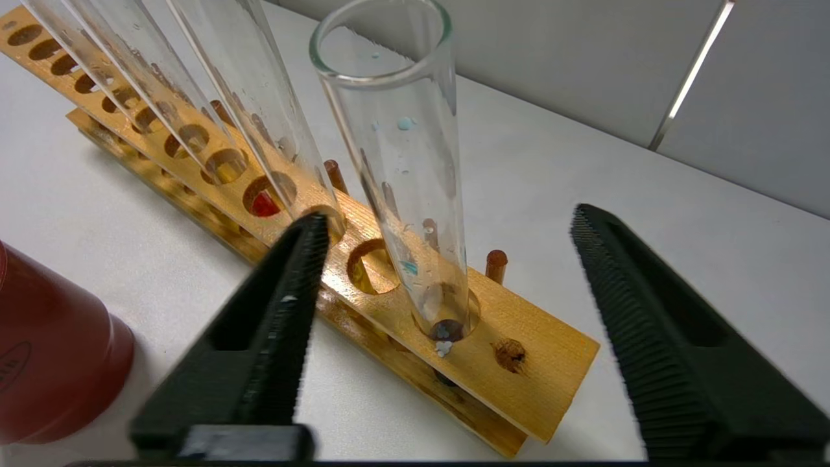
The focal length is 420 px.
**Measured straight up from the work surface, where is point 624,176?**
About 0 millimetres.

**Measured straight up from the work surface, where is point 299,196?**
About 109 millimetres.

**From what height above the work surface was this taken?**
About 216 millimetres.

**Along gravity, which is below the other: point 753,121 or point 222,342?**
Point 753,121.

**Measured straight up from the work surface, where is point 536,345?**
About 87 millimetres.

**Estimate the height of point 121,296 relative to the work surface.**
About 0 millimetres.

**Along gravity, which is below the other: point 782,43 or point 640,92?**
Point 640,92.

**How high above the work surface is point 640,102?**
About 32 millimetres.

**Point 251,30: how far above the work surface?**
About 165 millimetres.

